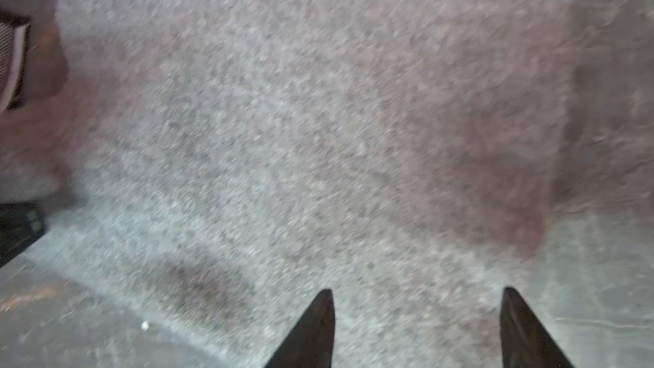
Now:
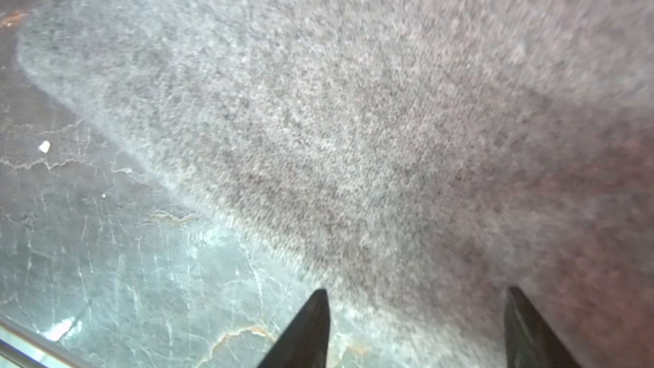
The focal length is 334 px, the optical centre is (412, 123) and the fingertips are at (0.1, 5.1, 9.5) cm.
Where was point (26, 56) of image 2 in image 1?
[26, 336]
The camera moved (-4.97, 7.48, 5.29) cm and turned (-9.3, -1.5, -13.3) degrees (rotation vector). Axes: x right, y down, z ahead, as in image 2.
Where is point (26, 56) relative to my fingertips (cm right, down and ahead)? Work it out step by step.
Match in image 1: (26, 336)
Lens distortion: small, but non-square pixels can throw off triangulation
Depth ≈ 19.9 cm
Right of the camera ≈ -23.1 cm
Down from the camera ≈ -3.7 cm
Offset = (right, down, depth) - fingertips = (-23.1, -3.7, 19.9) - (0.1, 5.1, 9.5) = (-23.2, -8.8, 10.4) cm
Between the fingers? no
